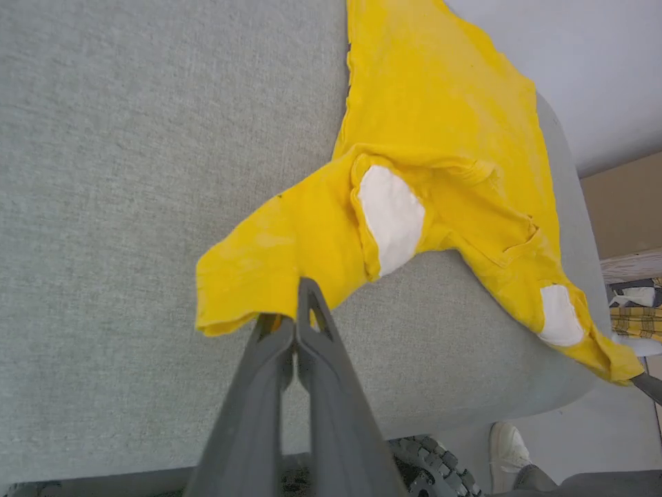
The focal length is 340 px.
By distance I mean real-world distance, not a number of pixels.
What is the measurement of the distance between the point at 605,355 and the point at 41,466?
0.438m

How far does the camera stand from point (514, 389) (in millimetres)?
327

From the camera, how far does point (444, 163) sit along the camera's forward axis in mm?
239

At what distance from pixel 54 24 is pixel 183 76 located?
55 mm

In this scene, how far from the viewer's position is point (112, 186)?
0.448 feet

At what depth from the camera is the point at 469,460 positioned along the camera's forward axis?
681 mm

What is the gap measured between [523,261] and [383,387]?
0.180 m

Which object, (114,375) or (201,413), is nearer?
(114,375)

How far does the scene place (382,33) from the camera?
9.94 inches

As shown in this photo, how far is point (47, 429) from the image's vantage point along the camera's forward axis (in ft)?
0.380

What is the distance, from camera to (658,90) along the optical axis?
75.3 cm

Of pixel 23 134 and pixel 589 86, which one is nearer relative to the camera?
pixel 23 134

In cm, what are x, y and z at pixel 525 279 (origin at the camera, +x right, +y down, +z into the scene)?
(17.2, 2.7, 31.4)

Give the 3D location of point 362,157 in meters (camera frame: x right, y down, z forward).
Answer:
(0.017, -0.051, 0.189)

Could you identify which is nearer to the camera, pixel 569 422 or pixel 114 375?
pixel 114 375

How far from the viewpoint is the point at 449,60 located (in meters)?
0.307

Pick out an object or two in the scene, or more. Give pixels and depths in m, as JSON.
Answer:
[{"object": "garment", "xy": [440, 138], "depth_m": 0.272}, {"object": "cardboard box", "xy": [660, 200], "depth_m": 0.754}]

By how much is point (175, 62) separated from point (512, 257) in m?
0.290
